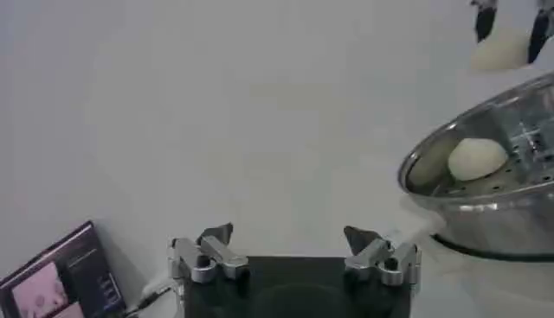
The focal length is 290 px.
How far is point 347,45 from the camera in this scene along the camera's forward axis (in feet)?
1.447

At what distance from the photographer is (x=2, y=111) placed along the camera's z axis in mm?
449

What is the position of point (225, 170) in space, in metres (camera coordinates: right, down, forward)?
(-0.083, 0.013, 0.455)

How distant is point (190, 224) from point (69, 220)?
7.94 inches

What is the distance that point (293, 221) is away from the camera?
1.405 ft

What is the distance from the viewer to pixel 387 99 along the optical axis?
1.471 feet

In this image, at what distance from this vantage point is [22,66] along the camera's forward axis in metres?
0.444

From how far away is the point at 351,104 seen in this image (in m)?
0.452

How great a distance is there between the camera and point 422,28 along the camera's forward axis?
0.436 meters

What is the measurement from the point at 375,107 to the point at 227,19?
0.875 feet

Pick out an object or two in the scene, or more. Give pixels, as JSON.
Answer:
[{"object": "held bun", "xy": [501, 50]}, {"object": "steamer", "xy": [492, 216]}]

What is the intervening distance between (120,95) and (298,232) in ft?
1.157

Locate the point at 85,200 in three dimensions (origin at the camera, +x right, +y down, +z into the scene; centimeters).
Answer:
(-31.3, 6.2, 46.1)

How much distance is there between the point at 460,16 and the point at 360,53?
158 mm

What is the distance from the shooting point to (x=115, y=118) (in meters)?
0.458
